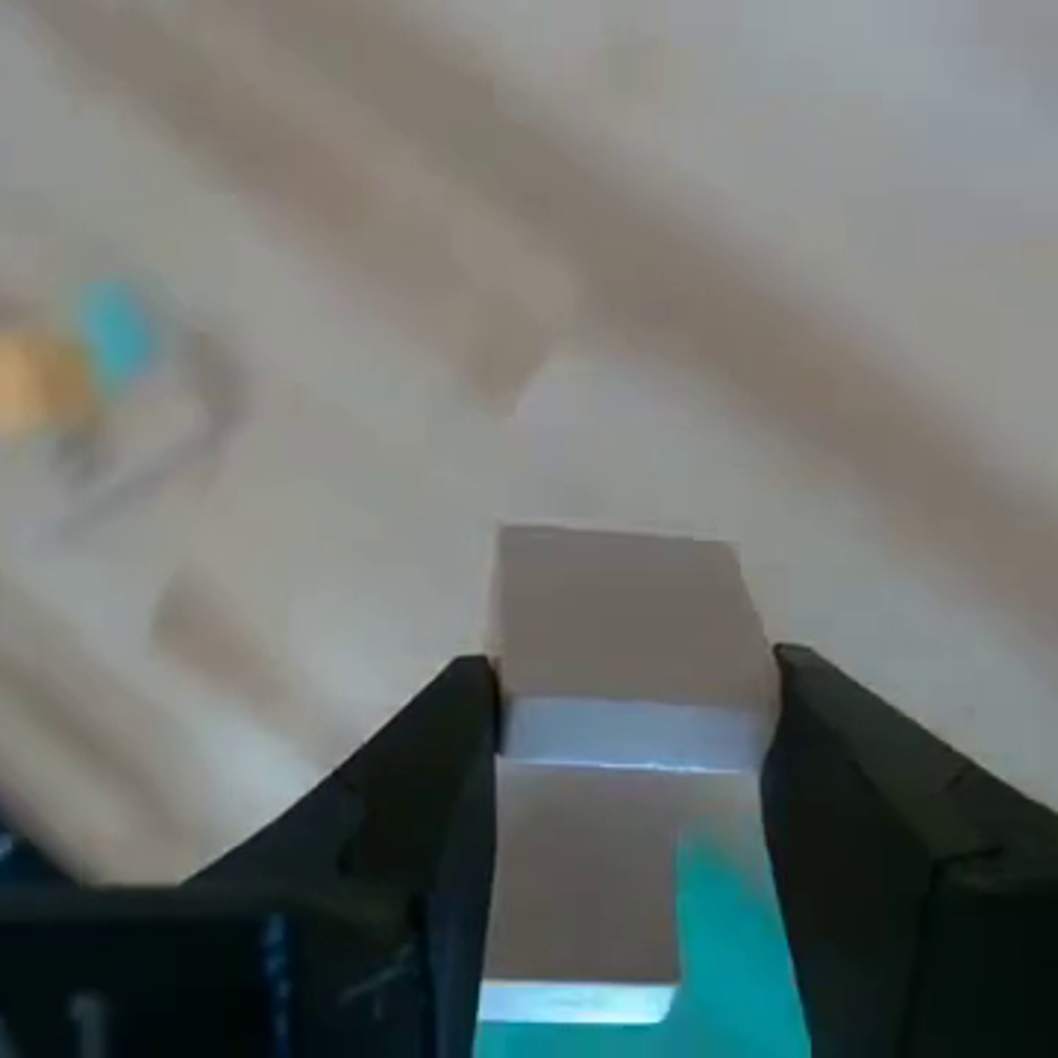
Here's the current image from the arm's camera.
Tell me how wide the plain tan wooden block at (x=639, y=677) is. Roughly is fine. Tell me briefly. About 3 centimeters across.
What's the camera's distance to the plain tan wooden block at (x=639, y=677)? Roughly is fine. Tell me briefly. 10 centimeters.
